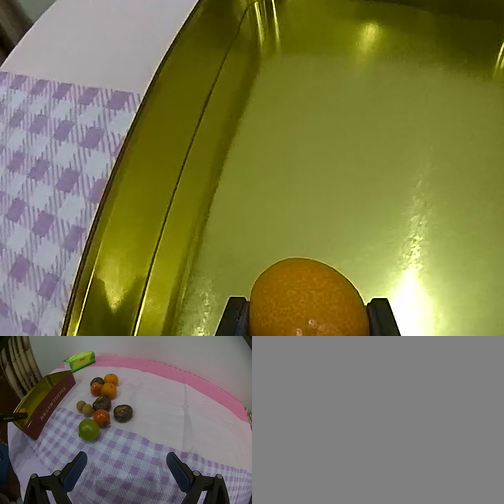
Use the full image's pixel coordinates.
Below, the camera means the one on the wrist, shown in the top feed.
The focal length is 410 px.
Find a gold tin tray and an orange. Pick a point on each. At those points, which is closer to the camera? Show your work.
Gold tin tray: at (206, 99), depth ≈ 19.2 cm
Orange: at (309, 325), depth ≈ 10.3 cm
Compare the depths: 10.3 < 19.2
Answer: orange
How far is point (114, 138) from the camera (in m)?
0.194
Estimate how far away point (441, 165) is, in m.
0.175
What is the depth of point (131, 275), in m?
0.143
